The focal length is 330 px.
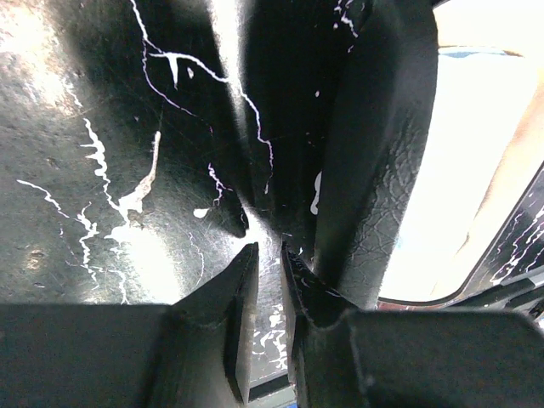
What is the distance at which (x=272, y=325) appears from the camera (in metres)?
0.22

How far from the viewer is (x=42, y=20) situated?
78 millimetres

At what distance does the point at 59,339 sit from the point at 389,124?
0.241ft

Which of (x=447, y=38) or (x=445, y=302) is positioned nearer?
(x=447, y=38)

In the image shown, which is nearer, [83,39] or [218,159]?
[83,39]

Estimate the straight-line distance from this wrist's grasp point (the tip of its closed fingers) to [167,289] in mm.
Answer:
54

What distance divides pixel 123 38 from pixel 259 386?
0.28 m

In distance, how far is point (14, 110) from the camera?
0.290ft

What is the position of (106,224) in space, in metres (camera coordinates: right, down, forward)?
(-0.062, 0.007, 0.122)

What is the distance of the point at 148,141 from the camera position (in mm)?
107

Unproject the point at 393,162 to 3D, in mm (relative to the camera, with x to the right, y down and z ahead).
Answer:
(29, -11, 78)

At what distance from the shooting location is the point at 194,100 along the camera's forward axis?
10.3cm

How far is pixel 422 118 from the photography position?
0.07 meters

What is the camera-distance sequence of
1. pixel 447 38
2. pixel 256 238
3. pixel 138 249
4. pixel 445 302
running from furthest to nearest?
pixel 445 302, pixel 256 238, pixel 138 249, pixel 447 38

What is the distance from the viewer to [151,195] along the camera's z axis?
12.1 centimetres

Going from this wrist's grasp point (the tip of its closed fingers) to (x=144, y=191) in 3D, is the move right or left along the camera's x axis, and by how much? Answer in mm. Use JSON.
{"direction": "left", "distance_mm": 44}

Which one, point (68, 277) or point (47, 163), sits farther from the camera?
point (68, 277)

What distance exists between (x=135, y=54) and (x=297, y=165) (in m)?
0.07

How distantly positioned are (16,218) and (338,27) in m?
0.12

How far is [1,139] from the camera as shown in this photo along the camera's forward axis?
92 mm

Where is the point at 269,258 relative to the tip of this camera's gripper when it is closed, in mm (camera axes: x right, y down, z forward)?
(0, 7, 21)

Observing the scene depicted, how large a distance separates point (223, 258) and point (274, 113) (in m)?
0.07

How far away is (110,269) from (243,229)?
58 mm

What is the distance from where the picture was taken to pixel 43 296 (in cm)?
13.5

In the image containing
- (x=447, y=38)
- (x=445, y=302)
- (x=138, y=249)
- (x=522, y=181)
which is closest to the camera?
(x=447, y=38)

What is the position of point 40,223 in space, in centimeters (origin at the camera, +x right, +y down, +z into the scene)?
(-8.0, 0.6, 11.3)

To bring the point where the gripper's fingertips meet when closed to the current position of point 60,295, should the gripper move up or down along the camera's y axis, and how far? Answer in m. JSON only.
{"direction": "down", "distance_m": 0.018}
